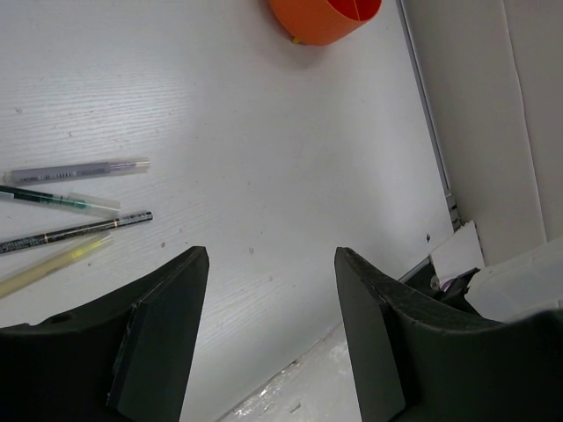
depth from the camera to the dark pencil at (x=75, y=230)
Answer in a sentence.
It's 31.2 centimeters away.
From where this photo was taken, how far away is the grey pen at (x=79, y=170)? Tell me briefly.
Maybe 31.4 centimeters.
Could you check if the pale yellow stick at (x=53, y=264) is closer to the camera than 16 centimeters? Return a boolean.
false
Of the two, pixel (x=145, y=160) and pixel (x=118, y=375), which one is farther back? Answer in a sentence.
It's pixel (x=145, y=160).
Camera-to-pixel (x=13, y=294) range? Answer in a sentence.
That's 28.5 centimeters.
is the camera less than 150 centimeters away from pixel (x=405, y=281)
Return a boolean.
true
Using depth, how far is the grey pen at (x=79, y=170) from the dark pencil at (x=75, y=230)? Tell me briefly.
Roughly 5.6 centimeters in a straight line.
